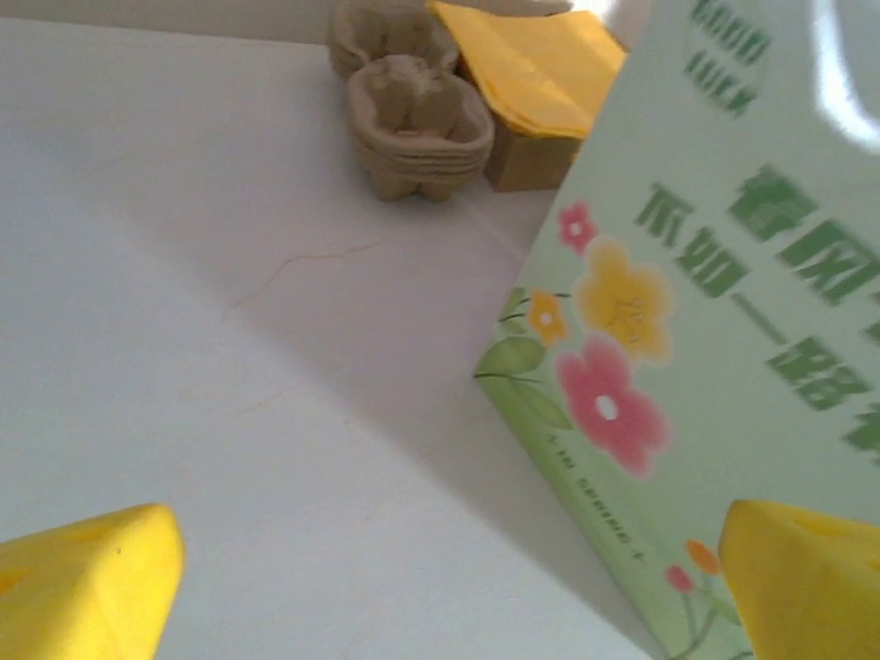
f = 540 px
The off-center distance of the pale green paper bag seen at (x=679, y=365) from the gripper centerline is 3.4 inches to the right.
Along where the gripper points, the separation between its tips and the pale green paper bag is 4.2 inches.
